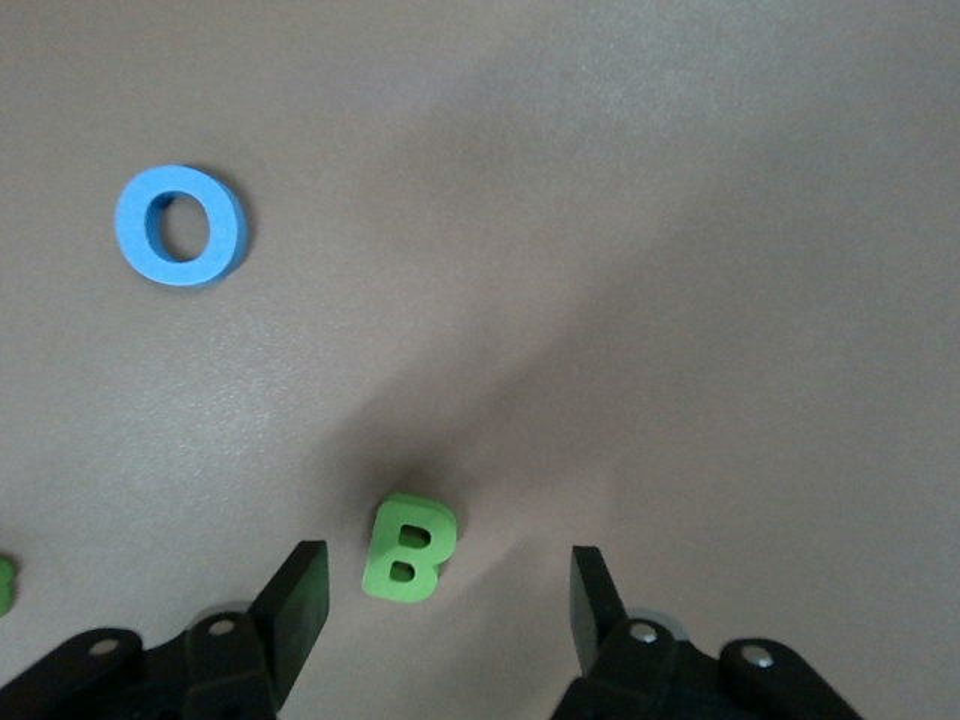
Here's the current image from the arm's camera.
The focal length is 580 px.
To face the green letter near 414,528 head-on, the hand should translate 1.1 cm left and 1.1 cm up.
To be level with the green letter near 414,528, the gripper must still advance 1.5 cm.
